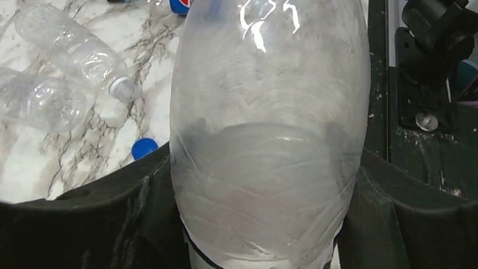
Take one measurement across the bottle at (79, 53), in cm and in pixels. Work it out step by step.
Physical span ≈ 6.0 cm
Opposite edges: (65, 72), (93, 35)
Span in pixels = sqrt((93 - 65)^2 + (72 - 35)^2) = 46 px
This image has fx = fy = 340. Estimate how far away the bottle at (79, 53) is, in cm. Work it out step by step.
Depth = focal length * physical span / span in pixels = 340 * 6.0 / 46 = 44.3 cm
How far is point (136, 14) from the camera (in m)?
0.572
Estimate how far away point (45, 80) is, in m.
0.384
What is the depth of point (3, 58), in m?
0.497
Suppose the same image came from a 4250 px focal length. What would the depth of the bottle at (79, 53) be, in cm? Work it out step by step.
Depth = focal length * physical span / span in pixels = 4250 * 6.0 / 46 = 554.3 cm
